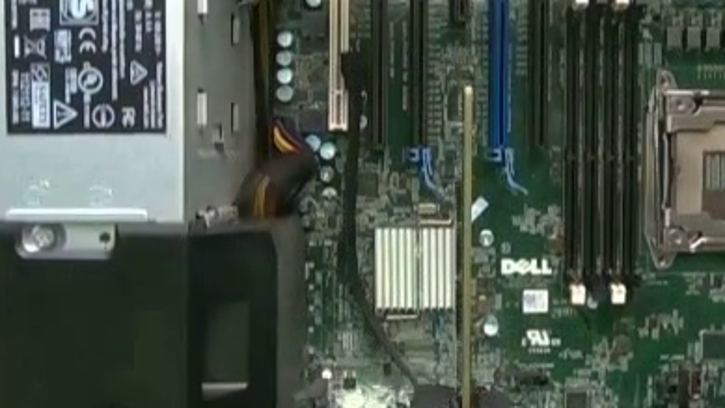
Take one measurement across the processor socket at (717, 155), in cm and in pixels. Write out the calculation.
Physical span ≈ 8.4 cm
Edge pixels: (717, 90), (717, 250)
Span in pixels = 250 − 90 = 160 px
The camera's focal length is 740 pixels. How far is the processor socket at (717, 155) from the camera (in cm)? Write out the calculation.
Depth = focal length × physical span / span in pixels = 740 × 8.4 / 160 = 38.9 cm
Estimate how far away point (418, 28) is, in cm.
37.1
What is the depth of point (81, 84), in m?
0.230
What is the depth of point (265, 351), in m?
0.259
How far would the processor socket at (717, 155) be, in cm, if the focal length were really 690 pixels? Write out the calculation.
Depth = focal length × physical span / span in pixels = 690 × 8.4 / 160 = 36.2 cm
